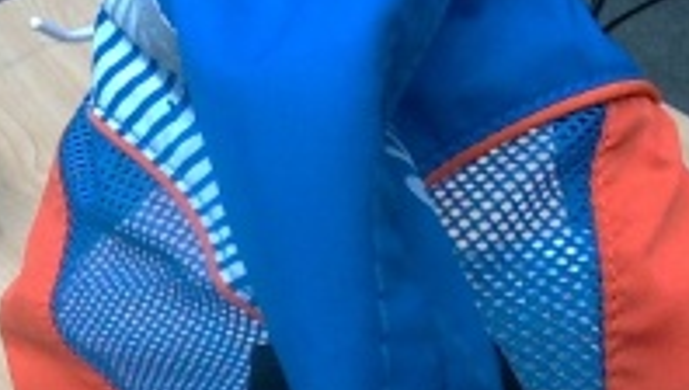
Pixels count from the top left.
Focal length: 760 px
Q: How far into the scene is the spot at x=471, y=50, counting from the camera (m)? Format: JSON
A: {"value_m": 0.114}
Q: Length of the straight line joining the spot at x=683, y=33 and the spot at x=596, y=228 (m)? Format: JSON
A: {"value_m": 1.760}
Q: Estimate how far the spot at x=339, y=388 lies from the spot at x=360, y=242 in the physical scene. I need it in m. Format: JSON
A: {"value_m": 0.014}
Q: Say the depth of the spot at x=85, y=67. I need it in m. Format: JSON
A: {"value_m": 0.565}
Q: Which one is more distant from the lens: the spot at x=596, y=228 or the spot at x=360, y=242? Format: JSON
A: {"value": "spot at x=596, y=228"}
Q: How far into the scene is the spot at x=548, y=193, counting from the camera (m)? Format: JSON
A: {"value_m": 0.108}
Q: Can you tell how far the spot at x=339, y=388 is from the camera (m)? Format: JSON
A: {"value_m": 0.070}
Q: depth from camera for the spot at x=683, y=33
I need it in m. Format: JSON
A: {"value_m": 1.692}
